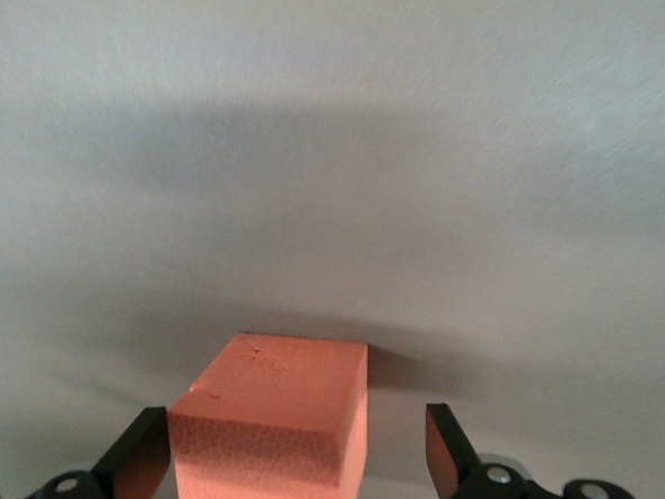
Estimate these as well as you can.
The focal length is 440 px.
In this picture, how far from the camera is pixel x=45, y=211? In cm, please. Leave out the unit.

20.4

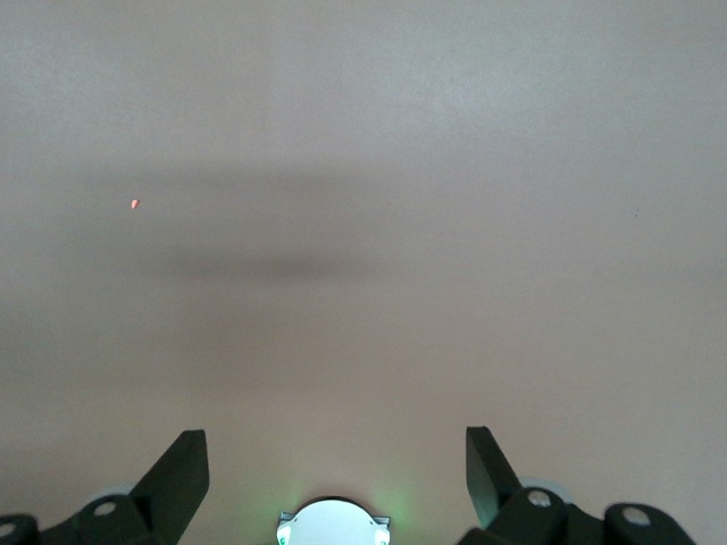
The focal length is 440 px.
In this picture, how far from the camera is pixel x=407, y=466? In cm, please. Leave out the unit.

70.8

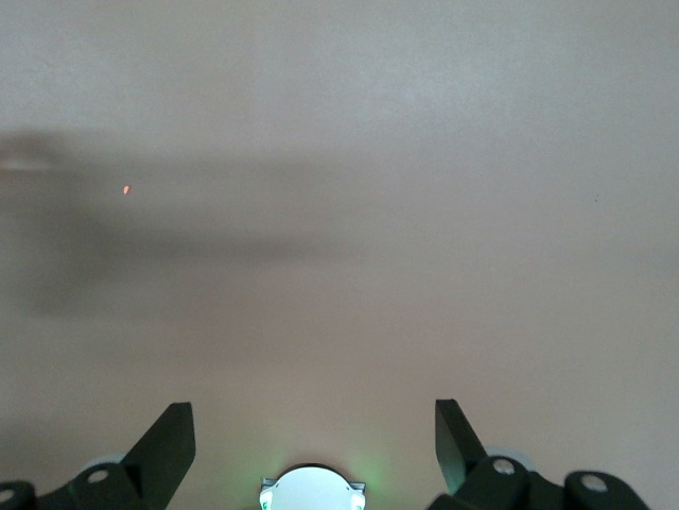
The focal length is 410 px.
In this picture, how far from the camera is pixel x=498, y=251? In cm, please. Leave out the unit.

59.4

